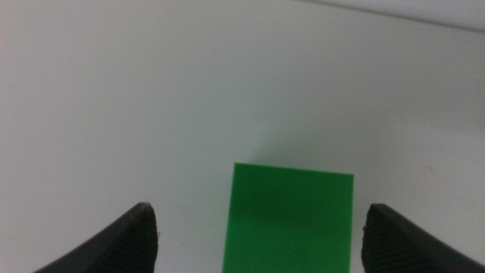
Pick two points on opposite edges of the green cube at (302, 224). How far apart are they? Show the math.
True size ≈ 4.8 cm
Edge pixels: (228, 217), (350, 230)
Size in pixels = √((350 − 228)² + (230 − 217)²) = 123 px
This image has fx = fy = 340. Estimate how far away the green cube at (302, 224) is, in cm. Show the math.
Depth = focal length × true size / size in pixels = 340 × 4.8 / 123 = 13.3 cm
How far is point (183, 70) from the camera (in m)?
0.191
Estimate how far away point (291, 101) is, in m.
0.188
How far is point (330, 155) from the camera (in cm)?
18.4
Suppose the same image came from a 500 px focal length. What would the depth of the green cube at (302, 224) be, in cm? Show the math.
Depth = focal length × true size / size in pixels = 500 × 4.8 / 123 = 19.5 cm
